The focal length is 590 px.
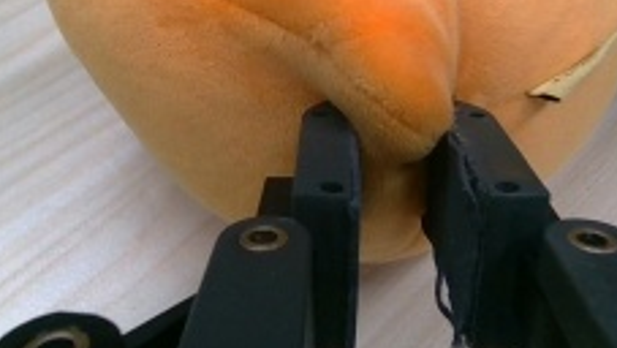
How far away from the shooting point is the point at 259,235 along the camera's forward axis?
7.4cm

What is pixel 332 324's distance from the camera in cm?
8.1

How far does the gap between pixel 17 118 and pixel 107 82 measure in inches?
3.63

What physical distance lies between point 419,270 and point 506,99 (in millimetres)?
76

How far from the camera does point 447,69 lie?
0.092 metres

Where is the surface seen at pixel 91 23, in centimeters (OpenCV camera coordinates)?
(-3.8, -2.6, 10.3)

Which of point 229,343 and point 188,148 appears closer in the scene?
point 229,343

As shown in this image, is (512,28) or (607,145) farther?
(607,145)

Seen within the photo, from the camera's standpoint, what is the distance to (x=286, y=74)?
0.097 m

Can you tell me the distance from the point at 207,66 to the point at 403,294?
0.308 ft

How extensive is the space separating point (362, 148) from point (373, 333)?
0.256 ft

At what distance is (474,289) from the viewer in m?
0.079

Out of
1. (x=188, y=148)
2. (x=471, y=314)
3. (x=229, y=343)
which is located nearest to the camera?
(x=229, y=343)

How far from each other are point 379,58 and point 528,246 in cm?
3.4

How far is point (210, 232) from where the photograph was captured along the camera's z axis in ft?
0.564

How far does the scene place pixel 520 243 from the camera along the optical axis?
3.01 inches

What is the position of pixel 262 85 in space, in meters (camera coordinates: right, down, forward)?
(-0.008, -0.015, 0.098)

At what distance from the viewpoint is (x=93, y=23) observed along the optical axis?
0.102 meters

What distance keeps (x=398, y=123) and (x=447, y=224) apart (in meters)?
0.017

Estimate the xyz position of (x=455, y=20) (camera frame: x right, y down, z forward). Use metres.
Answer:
(0.024, -0.025, 0.093)

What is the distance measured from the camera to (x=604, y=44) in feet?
0.359

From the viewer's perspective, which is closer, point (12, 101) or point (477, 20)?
point (477, 20)

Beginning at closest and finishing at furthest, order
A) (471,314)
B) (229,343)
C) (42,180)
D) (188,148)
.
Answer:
(229,343)
(471,314)
(188,148)
(42,180)
